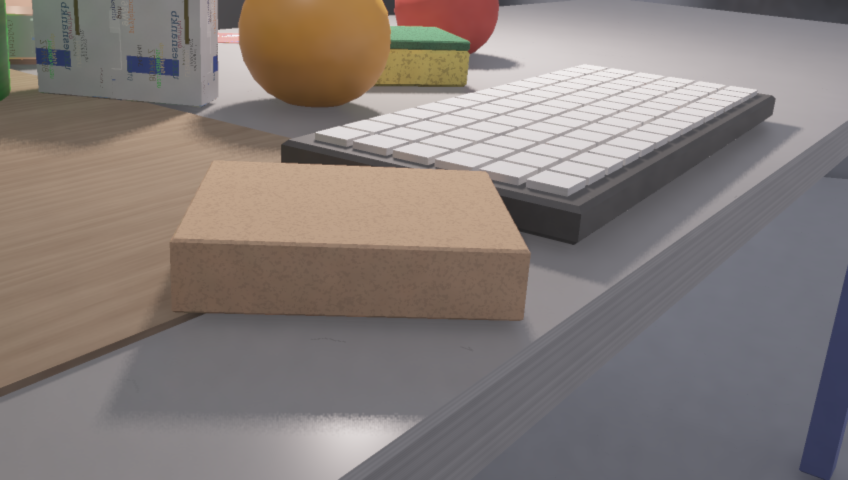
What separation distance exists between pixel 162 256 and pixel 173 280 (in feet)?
0.143

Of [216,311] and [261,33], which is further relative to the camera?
[261,33]

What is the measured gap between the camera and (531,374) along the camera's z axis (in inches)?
9.47

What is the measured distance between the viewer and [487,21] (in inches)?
26.75

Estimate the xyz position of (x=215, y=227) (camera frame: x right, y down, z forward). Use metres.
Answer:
(-0.055, -0.003, 0.242)

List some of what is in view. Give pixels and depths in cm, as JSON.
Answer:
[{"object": "keyboard", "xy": [555, 141], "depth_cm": 37.9}]

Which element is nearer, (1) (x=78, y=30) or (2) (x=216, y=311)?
(2) (x=216, y=311)

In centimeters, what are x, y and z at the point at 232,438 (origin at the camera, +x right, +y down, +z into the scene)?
(-4.0, 4.1, 18.9)

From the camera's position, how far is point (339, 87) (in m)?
0.476

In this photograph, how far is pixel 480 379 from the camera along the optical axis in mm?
220

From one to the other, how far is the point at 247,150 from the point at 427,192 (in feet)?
0.464

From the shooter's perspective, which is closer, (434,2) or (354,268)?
(354,268)

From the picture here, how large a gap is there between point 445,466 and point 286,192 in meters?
0.104

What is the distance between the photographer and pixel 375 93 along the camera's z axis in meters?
0.555

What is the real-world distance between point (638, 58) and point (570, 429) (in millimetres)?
842

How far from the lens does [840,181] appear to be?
3.134m

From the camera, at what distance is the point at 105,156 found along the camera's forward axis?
37.6cm

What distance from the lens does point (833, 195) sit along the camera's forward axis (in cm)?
295.5
